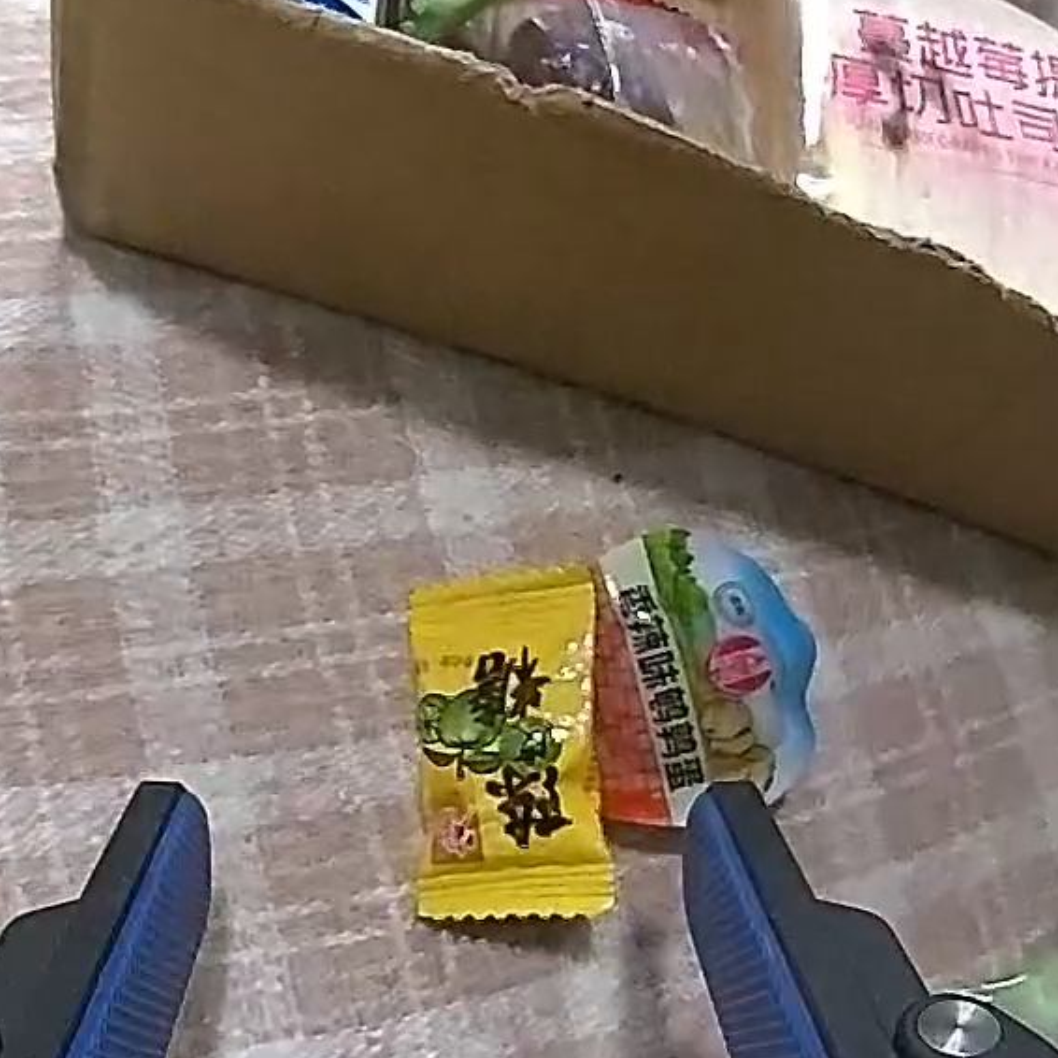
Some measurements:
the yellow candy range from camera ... 14.8cm.
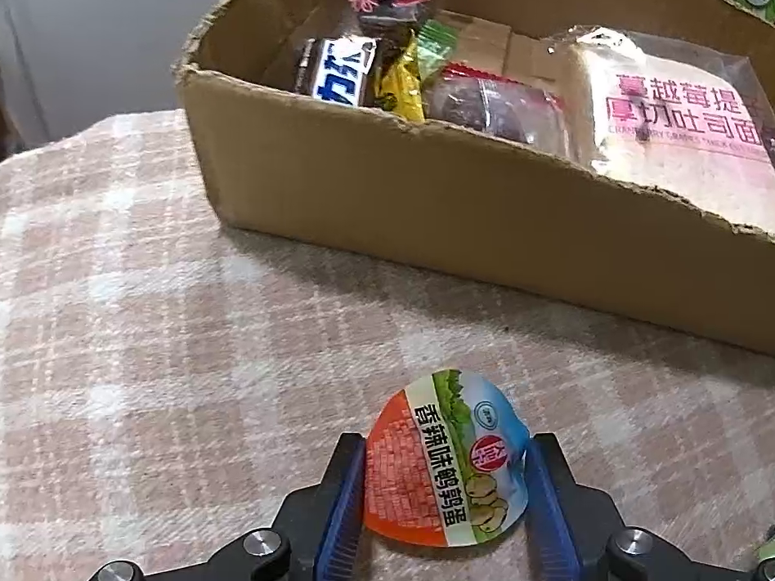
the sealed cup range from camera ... 10.6cm.
